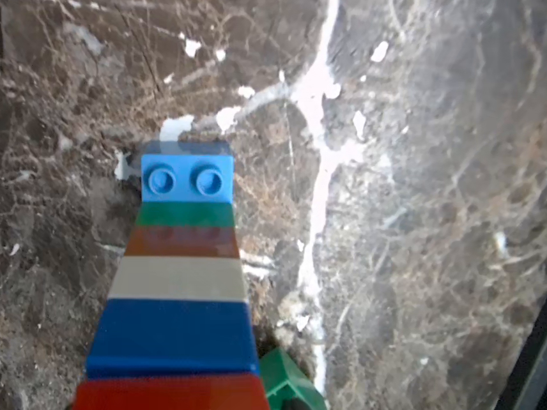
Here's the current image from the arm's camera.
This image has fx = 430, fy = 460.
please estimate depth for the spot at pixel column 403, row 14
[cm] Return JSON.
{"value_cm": 15.8}

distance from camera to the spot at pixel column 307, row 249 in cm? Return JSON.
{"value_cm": 18.2}

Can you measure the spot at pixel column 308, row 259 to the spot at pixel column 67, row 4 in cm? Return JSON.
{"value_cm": 13.0}

